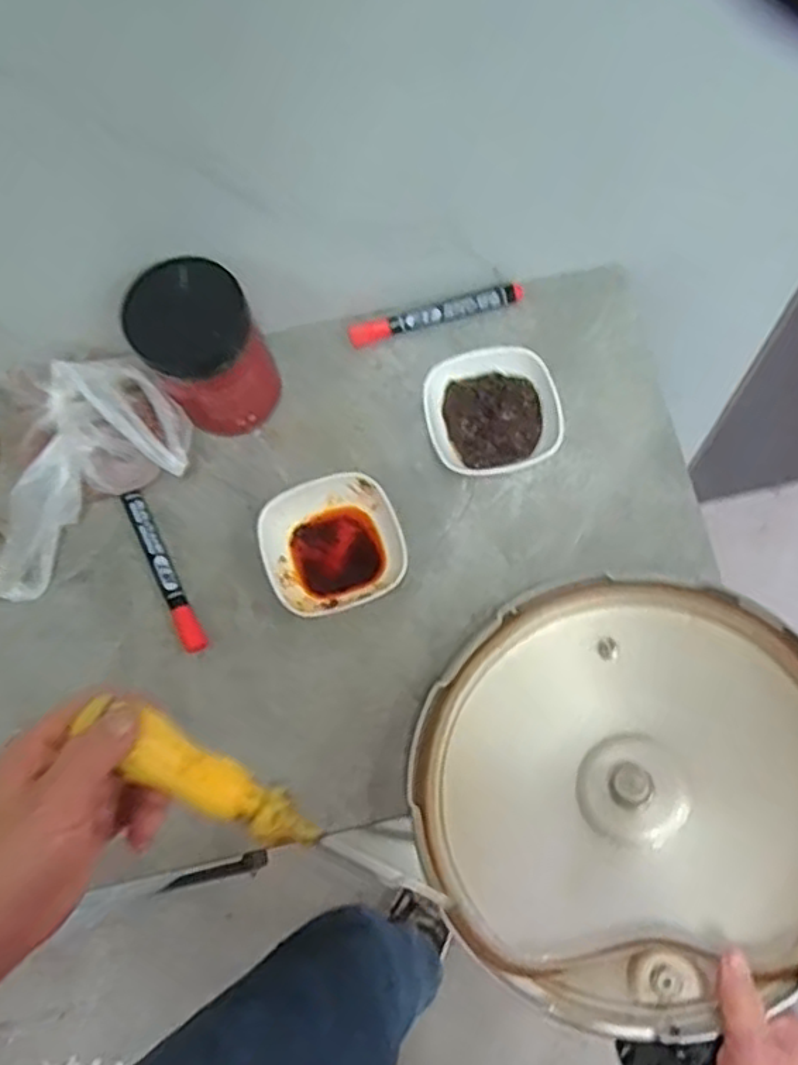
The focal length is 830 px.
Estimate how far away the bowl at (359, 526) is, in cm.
61.6
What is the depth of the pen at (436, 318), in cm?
66.8
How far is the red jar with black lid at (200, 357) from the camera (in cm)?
60.4
